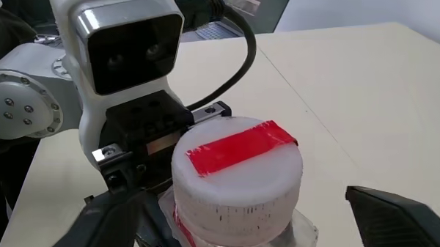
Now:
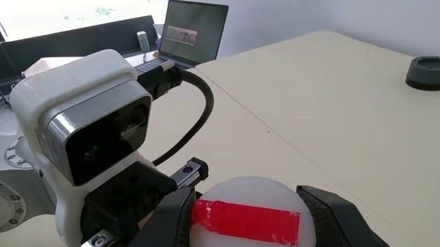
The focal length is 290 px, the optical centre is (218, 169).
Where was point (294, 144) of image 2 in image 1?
[331, 128]
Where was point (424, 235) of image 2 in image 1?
out of view
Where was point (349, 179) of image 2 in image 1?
[377, 173]
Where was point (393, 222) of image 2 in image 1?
hidden
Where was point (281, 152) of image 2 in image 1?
[315, 133]
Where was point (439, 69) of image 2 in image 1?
out of view
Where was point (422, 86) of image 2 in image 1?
out of view
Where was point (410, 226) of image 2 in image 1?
hidden
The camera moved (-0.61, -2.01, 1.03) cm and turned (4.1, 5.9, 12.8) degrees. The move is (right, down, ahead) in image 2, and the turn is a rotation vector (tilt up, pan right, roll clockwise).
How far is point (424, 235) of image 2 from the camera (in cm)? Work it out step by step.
In image 1: out of view, so can't triangulate
Depth ~ 27.4 cm
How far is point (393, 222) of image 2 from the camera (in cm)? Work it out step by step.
In image 1: hidden, so can't triangulate
Depth ~ 28.9 cm
